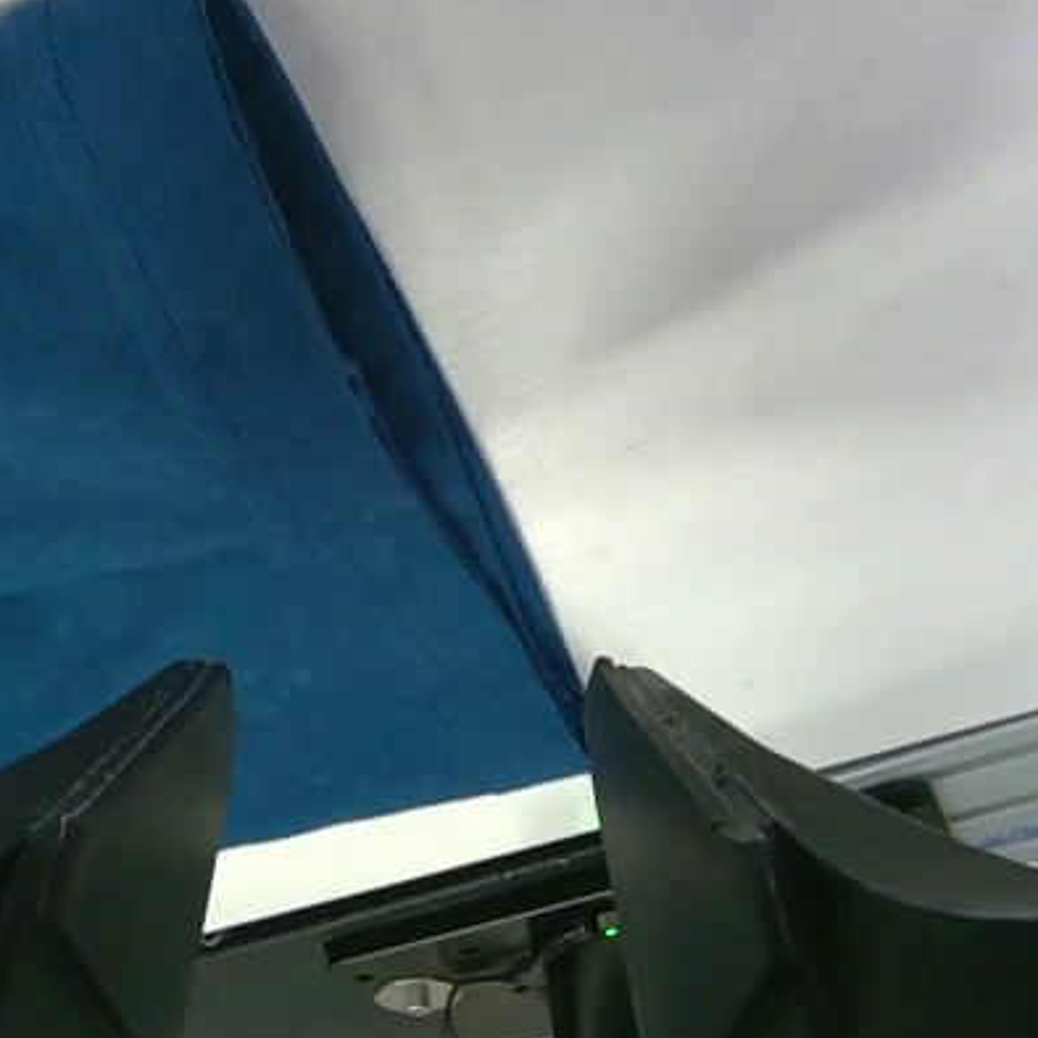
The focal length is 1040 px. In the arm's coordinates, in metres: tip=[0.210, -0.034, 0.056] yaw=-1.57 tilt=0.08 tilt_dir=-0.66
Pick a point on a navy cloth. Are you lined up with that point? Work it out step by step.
Navy cloth: at (9, 385)
Where the gripper would land: (381, 471)
Offset right in the image ≈ -0.058 m
Offset up in the image ≈ 0.020 m
Image right, in the arm's axes = (cos(yaw), sin(yaw)) = (cos(-1.57), sin(-1.57)) = (0.001, -1.000)
Image up, in the arm's axes = (-sin(yaw), cos(yaw)) = (1.000, 0.001)
Move = offset right * image right + offset up * image up = -0.058 * (0.001, -1.000) + 0.020 * (1.000, 0.001) = (0.020, 0.058) m
Goal = tip + move = (0.210, -0.034) + (0.020, 0.058) = (0.230, 0.024) m
Length of the move = sqrt(0.020^2 + 0.058^2) = 0.061 m
Lined up (within 0.02 m)? 0.061 >= 0.02, so no
